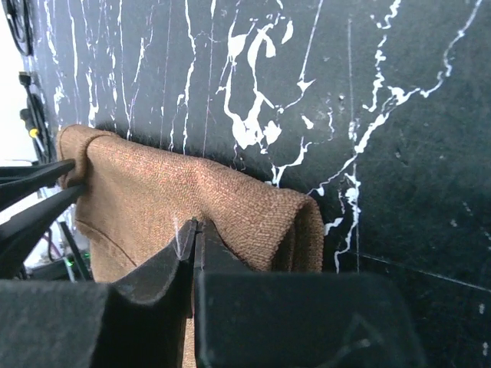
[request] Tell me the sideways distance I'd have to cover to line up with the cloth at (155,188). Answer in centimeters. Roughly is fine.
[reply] left by 2
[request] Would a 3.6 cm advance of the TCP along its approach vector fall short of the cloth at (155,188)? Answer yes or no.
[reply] No.
